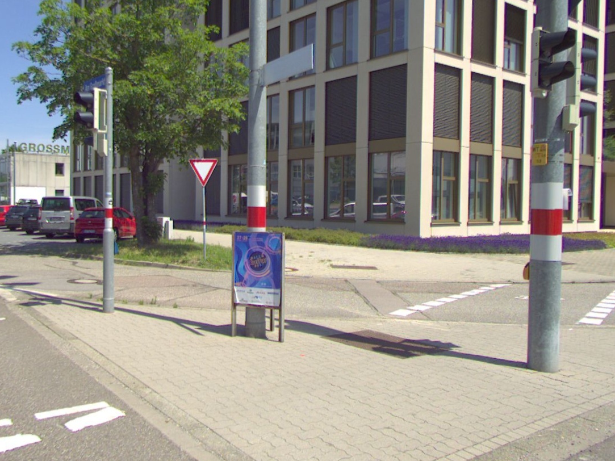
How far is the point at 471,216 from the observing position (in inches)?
1133

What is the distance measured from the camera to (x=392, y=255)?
1894 centimetres

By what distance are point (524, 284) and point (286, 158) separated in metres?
17.8

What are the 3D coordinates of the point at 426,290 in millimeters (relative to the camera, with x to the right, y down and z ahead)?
(2348, 1170, 12050)

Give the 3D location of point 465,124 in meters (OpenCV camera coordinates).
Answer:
(6.73, -4.49, 26.12)

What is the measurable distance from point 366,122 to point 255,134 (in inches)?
314

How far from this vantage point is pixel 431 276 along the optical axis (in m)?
14.9

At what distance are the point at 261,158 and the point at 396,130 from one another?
8.93 meters

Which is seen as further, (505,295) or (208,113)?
(208,113)

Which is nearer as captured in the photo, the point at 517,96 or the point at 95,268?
the point at 95,268

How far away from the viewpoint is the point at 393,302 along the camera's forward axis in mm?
9989

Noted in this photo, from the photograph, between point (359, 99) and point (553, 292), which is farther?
point (359, 99)

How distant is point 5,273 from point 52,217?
12571 millimetres

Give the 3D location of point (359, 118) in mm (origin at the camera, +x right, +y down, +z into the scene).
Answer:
(2285, -4894, 26398)

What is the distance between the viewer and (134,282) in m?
11.3

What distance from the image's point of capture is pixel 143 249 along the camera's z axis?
55.7ft

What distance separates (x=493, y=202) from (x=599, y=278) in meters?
12.3

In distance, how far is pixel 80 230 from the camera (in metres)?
21.6

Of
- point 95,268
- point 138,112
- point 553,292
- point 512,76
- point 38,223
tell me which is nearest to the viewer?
point 553,292

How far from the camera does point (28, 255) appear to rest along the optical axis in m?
16.5

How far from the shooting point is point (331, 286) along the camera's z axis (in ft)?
39.4

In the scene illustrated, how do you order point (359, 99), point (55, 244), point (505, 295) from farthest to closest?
point (359, 99) → point (55, 244) → point (505, 295)

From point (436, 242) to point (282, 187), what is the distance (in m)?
11.2
